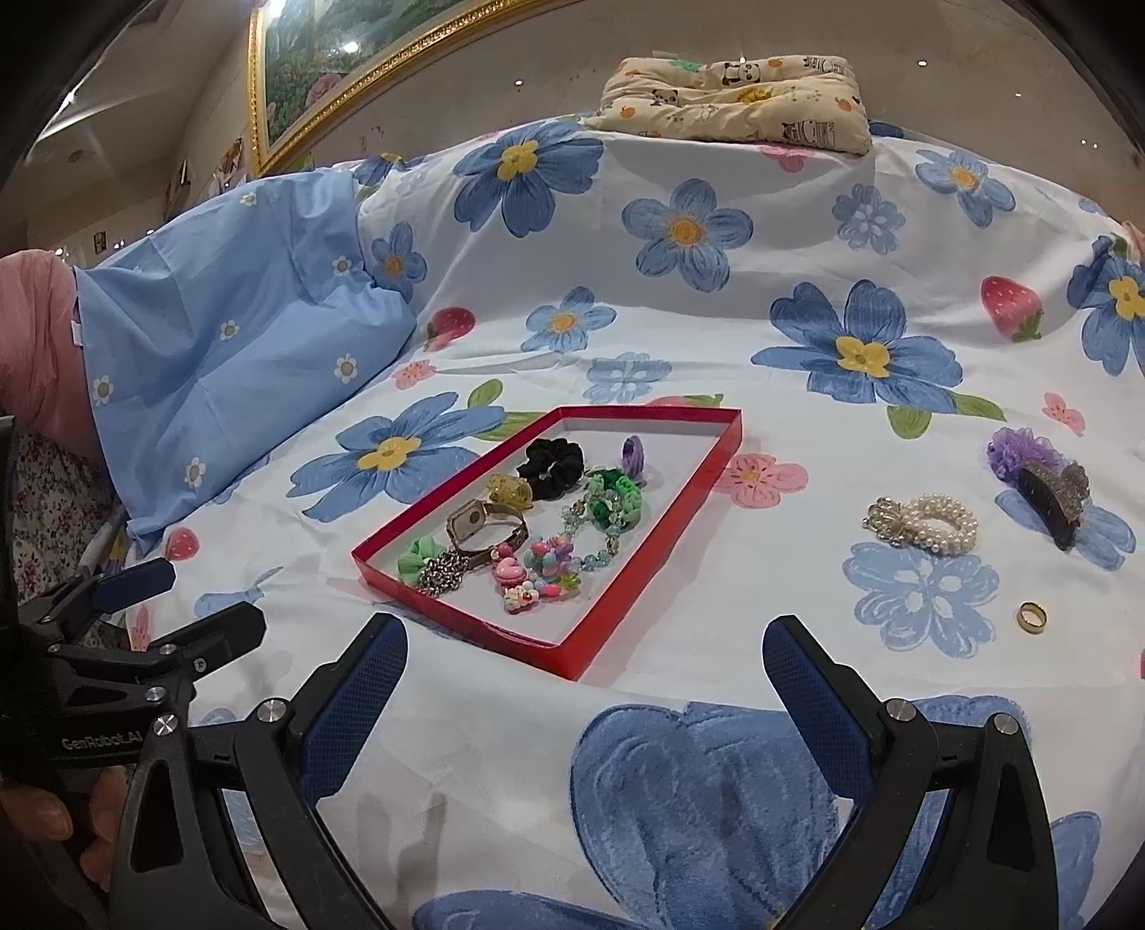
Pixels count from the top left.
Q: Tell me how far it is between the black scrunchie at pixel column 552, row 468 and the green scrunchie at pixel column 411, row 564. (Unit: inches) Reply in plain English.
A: Straight-line distance, the black scrunchie at pixel column 552, row 468 to the green scrunchie at pixel column 411, row 564: 6 inches.
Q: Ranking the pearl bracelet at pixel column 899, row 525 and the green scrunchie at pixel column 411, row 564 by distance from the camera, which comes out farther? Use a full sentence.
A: Comparing the green scrunchie at pixel column 411, row 564 and the pearl bracelet at pixel column 899, row 525, the more distant object is the green scrunchie.
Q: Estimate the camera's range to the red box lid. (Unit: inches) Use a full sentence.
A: The estimated depth of the red box lid from the camera is 8 inches.
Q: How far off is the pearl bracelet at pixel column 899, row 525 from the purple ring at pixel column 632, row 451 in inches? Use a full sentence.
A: The Euclidean distance from the purple ring at pixel column 632, row 451 to the pearl bracelet at pixel column 899, row 525 measures 9 inches.
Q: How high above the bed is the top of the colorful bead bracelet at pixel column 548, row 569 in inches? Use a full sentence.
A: Measured up from the bed, the highest point of the colorful bead bracelet at pixel column 548, row 569 is at 1 inch.
